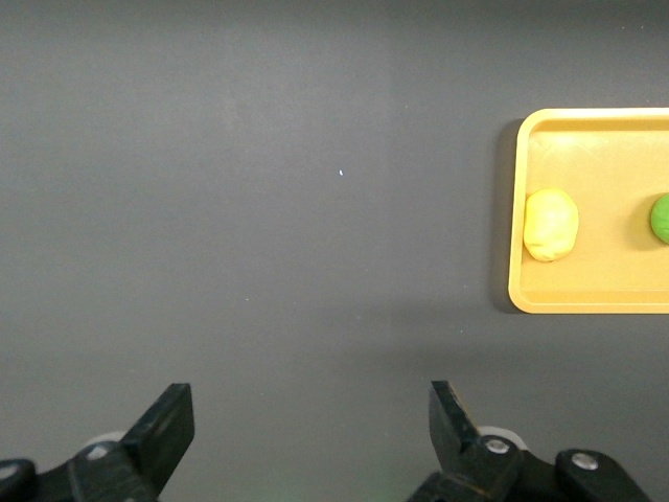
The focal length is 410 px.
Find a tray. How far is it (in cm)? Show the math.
Pixel: (604, 156)
Endpoints: (589, 109), (589, 312)
Apparent size = 312 − 109 = 203 px
Physical size ≈ 26.1 cm
Distance = focal length × physical size / apparent size = 410 × 26.1 / 203 = 52.7 cm
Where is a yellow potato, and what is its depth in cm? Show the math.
Pixel: (551, 211)
Endpoints: (551, 188), (551, 260)
Apparent size = 260 − 188 = 72 px
Physical size ≈ 9.4 cm
Distance = focal length × physical size / apparent size = 410 × 9.4 / 72 = 53.5 cm
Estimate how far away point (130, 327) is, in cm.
58.4
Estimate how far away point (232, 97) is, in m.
0.533
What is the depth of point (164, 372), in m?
0.593
